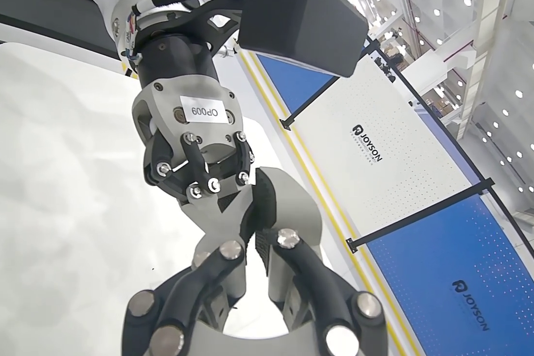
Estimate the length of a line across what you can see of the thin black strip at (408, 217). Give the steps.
True span ≈ 99.2 cm
Endpoints: (349, 246), (491, 179)
Apparent span = sqrt((491 - 349)^2 + (246 - 179)^2) = 157 px
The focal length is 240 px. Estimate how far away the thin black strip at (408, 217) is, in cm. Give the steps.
Depth = focal length * true span / apparent span = 240 * 99.2 / 157 = 151.6 cm
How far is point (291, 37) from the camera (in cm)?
9.1
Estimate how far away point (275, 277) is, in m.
0.084
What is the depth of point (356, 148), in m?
1.690
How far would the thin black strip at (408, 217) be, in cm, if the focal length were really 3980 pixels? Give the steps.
Depth = focal length * true span / apparent span = 3980 * 99.2 / 157 = 2514.8 cm
